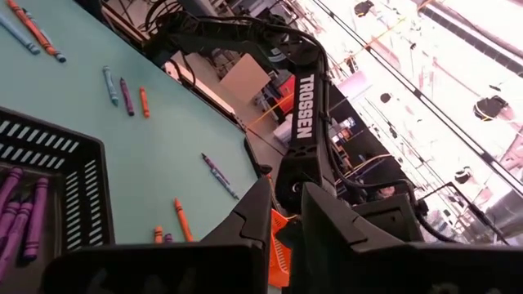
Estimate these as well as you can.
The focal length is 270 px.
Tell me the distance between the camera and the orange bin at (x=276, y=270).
roughly 46.3 cm
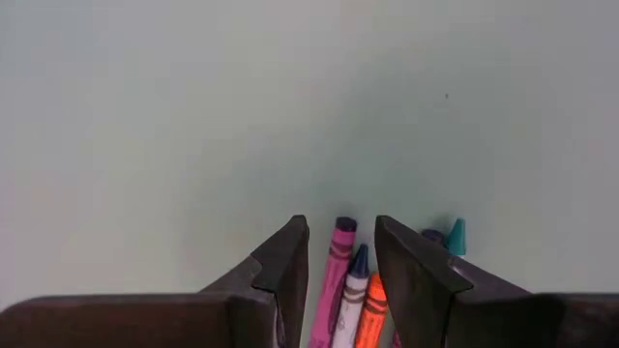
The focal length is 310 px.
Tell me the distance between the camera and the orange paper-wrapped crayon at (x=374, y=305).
roughly 11.1 cm
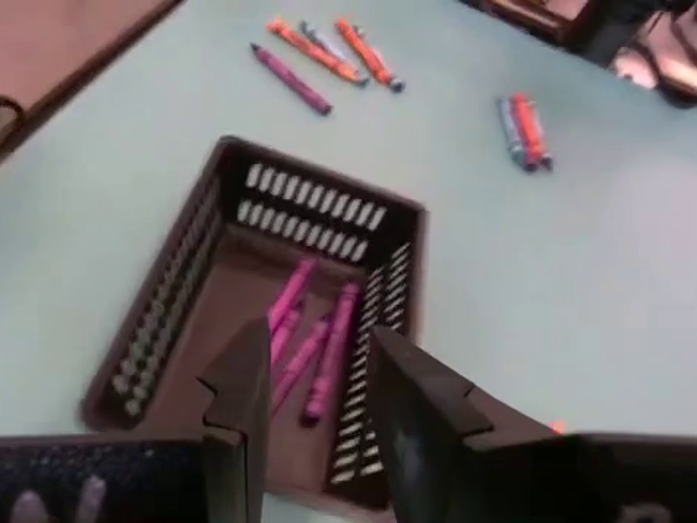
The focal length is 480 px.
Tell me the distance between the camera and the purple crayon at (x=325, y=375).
roughly 22.9 cm
